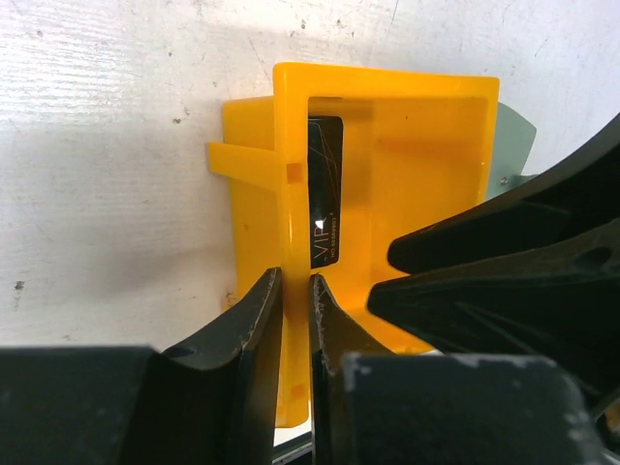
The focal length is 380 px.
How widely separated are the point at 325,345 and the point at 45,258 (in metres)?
0.14

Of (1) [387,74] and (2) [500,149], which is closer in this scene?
(1) [387,74]

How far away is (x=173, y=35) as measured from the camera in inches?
6.60

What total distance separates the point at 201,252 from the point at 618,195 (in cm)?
17.9

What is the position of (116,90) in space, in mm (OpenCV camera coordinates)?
(-81, -62, 161)

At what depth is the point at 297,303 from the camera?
14.3cm

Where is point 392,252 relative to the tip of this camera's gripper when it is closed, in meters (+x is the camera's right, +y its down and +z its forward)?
(0.045, -0.010, 0.032)

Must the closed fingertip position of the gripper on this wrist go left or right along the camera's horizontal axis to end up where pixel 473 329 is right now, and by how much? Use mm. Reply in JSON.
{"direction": "right", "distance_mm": 65}

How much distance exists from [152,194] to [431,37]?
205 mm

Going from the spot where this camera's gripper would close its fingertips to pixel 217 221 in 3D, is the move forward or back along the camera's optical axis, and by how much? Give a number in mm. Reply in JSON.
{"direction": "forward", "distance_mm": 51}

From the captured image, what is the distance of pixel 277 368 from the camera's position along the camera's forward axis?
0.417ft

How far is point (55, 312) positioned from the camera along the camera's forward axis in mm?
168

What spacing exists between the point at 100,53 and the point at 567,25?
38.4cm

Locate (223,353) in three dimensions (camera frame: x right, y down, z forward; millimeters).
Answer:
(-16, 22, 73)

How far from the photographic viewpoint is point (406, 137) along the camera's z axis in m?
0.22

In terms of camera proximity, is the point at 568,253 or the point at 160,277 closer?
the point at 568,253

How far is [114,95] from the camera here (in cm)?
16.1

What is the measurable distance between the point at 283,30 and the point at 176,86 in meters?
0.06

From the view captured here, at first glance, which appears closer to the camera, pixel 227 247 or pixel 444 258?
pixel 444 258

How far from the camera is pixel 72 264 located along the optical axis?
167 millimetres

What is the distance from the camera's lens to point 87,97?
6.13 inches

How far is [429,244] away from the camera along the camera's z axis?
0.17 m

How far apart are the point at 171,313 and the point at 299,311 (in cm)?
8.7

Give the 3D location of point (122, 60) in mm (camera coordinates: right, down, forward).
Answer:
(-78, -74, 159)

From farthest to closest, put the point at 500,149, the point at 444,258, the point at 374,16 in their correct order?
the point at 500,149
the point at 374,16
the point at 444,258

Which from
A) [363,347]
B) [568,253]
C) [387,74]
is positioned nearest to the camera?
[363,347]

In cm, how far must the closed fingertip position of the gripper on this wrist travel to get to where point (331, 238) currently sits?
7.8
